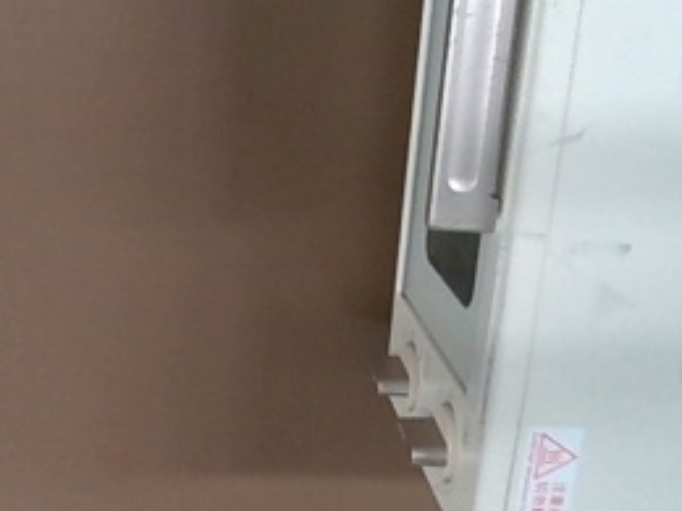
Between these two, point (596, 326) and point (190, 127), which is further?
point (190, 127)

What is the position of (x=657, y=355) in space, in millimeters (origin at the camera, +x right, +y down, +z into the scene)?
(122, 40, 427)

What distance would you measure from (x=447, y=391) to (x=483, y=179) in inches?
4.72

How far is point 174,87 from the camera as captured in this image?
0.564 metres

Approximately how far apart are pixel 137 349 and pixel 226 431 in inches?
3.11

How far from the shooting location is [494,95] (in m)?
0.400

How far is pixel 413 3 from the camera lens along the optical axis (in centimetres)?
57.6

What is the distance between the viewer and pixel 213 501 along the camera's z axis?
648 mm

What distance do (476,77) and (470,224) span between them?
0.058 metres

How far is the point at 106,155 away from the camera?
568 millimetres

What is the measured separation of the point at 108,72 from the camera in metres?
0.554

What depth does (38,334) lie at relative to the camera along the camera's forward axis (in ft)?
1.943

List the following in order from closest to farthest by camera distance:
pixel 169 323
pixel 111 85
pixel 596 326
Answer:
pixel 596 326 < pixel 111 85 < pixel 169 323

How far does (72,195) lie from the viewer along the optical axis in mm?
571

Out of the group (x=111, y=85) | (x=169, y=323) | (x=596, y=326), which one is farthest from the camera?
(x=169, y=323)

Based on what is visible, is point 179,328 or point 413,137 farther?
point 179,328

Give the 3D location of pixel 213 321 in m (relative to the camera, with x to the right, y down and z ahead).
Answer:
(-0.078, 0.040, 0.610)

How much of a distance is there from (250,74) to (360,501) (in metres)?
0.287

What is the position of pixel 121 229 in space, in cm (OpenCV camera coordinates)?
(-12.9, -1.5, 58.2)

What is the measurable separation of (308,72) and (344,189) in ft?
0.238

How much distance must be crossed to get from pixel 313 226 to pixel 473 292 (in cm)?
16.9

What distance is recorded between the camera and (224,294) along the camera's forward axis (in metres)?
0.607
